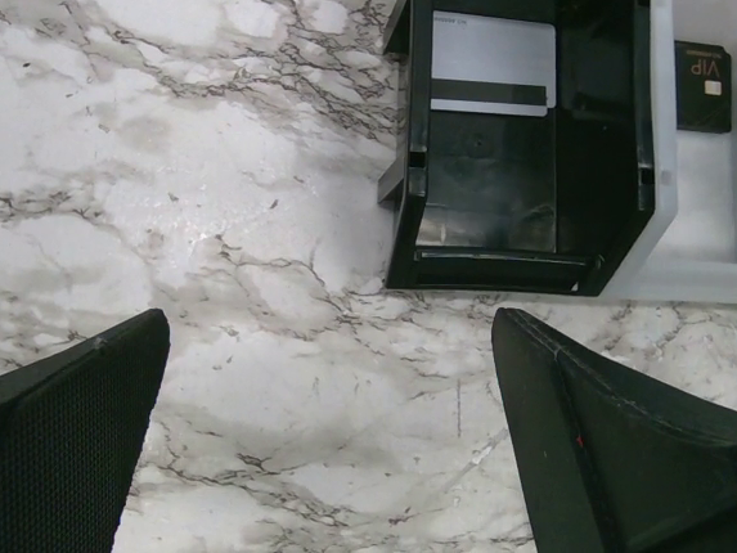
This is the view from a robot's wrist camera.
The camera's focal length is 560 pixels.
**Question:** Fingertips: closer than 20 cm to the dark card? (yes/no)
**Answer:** no

